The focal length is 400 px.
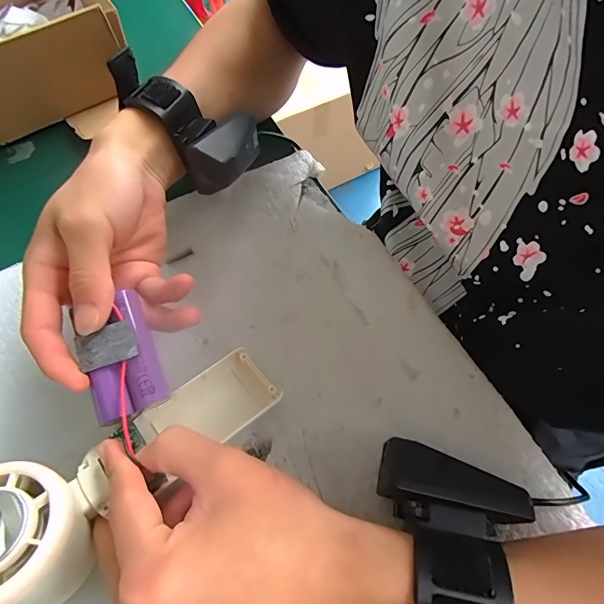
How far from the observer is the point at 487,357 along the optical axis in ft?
0.93

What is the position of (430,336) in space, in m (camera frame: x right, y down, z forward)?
(0.084, 0.023, 0.259)

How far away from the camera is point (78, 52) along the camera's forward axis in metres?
0.32

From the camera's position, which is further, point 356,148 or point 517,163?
point 356,148

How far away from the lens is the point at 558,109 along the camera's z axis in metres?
0.19

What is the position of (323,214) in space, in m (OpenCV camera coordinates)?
(0.017, -0.068, 0.305)

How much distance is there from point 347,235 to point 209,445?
7.02 inches

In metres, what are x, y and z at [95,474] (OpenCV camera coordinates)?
(-0.101, 0.085, 0.195)

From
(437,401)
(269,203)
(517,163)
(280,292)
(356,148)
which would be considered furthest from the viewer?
(356,148)

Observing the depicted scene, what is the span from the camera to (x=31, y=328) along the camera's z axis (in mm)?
200

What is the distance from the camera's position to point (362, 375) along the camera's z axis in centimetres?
24.9

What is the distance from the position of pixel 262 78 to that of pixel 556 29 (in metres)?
0.21

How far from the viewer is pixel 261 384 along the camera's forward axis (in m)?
0.24

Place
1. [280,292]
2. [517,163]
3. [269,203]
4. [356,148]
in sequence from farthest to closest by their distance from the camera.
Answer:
[356,148], [269,203], [280,292], [517,163]

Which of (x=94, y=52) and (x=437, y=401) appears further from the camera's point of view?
(x=94, y=52)

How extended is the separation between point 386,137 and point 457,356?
0.15 metres

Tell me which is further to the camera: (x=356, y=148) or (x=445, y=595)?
(x=356, y=148)

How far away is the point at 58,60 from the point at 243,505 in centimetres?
36.5

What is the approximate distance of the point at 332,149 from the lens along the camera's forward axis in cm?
111.4

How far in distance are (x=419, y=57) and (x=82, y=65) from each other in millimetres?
283

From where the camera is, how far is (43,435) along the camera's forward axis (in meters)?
0.23

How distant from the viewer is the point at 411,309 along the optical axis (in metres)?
0.27

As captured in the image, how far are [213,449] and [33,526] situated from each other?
0.262ft
